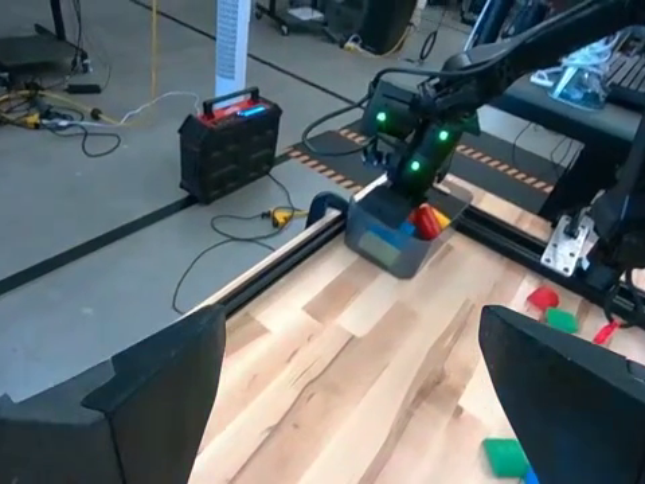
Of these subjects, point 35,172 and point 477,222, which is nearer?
point 477,222

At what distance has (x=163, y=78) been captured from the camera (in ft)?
10.193

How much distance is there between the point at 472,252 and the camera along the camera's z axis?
29.05 inches

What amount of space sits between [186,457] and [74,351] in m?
1.546

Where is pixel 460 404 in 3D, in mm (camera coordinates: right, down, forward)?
(160, 188, 505)

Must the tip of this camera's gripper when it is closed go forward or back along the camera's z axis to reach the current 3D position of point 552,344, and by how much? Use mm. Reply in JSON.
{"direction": "back", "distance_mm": 28}

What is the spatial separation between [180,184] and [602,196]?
6.123ft

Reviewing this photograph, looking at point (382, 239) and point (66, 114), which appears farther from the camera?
point (66, 114)

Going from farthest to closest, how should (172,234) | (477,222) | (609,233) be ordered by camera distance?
(172,234) > (477,222) > (609,233)

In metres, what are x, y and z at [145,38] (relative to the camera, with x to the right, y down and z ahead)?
(-1.502, -1.729, 3.662)

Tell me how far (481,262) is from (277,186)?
5.584ft

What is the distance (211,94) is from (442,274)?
9.146ft

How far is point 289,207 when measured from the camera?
7.141 feet

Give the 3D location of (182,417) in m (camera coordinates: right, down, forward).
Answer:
(-0.026, 0.033, 0.080)

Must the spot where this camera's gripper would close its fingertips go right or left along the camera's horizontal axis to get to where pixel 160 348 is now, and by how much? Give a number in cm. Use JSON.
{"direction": "left", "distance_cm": 3.8}

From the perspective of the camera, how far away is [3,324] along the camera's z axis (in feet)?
4.611

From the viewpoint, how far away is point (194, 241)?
1.879 m

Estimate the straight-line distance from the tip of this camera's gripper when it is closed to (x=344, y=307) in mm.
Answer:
485

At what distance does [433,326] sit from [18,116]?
2.670 metres

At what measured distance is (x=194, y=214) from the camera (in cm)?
201.5

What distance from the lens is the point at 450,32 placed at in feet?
15.864

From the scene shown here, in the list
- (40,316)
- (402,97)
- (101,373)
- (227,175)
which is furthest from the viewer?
(227,175)

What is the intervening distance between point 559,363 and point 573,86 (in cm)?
110.8

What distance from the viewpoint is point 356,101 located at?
3405 millimetres

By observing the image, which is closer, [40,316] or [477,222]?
[477,222]

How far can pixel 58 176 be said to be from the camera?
80.54 inches

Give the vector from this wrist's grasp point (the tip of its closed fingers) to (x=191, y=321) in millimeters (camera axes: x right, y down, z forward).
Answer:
(-37, -3, -16)
